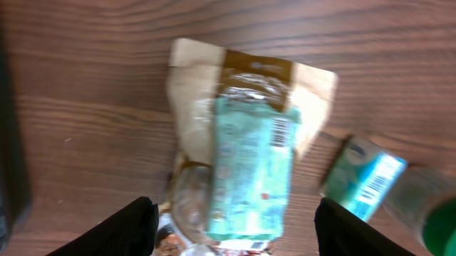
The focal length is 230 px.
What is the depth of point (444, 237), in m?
0.183
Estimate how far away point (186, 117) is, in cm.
20.7
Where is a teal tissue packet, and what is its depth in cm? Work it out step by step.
Pixel: (255, 130)
Opposite edges: (249, 238), (257, 102)
Apparent size = √((257 - 249)² + (238 - 102)²) = 136 px
Real size ≈ 12.2 cm
Depth = focal length × real size / apparent size = 230 × 12.2 / 136 = 20.6 cm
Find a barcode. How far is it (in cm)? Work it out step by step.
Pixel: (281, 124)
Opposite edges: (279, 146), (281, 119)
Apparent size = √((281 - 279)² + (146 - 119)²) = 27 px
Real size ≈ 2.4 cm
Depth = focal length × real size / apparent size = 230 × 2.4 / 27 = 20.4 cm
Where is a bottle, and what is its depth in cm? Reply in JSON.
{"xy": [420, 201], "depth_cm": 20.8}
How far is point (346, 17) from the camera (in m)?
0.207
